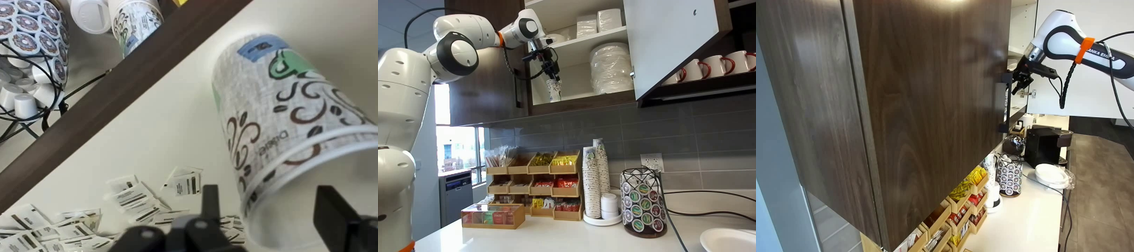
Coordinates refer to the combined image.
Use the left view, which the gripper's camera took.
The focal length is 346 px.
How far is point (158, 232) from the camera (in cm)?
11.9
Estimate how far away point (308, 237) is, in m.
0.200
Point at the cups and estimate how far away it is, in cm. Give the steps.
Pixel: (287, 104)
Endpoints: (240, 207), (340, 90)
Size in the image = sqrt((340 - 240)^2 + (207 - 90)^2) = 154 px
True size: about 7.9 cm
Distance = focal length * true size / size in the image = 346 * 7.9 / 154 = 17.7 cm
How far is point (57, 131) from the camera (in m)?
0.295
